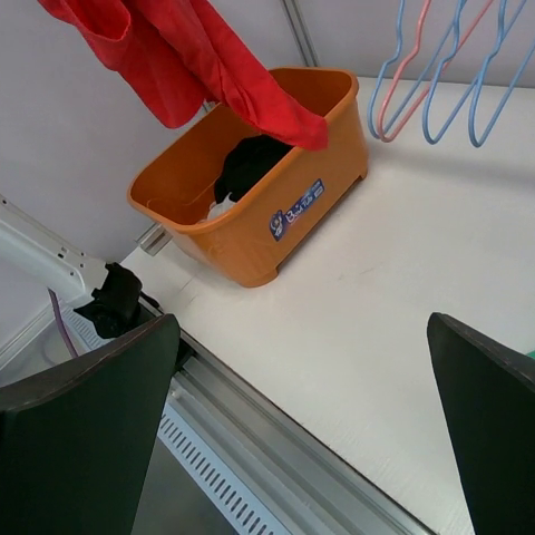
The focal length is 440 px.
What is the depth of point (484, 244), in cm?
59.9
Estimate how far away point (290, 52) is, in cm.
108.3
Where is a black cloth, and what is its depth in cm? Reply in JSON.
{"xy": [255, 155], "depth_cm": 71.1}
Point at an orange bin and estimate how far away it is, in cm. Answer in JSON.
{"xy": [255, 234], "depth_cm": 62.2}
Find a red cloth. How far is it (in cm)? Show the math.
Position in the image: (174, 49)
Edge pixels: (149, 107), (228, 26)
Span in pixels = √((228 - 149)² + (107 - 26)²) = 113 px
True span ≈ 14.6 cm
Distance = focal length × true span / span in pixels = 440 × 14.6 / 113 = 56.8 cm
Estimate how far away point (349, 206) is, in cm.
75.1
